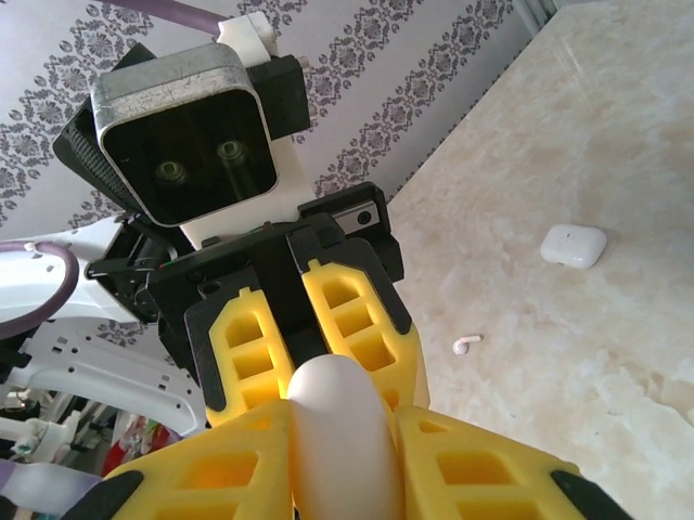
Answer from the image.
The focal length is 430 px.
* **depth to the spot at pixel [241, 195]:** 0.136 m
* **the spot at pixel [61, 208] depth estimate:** 0.647 m
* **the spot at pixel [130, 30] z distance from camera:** 0.586 m
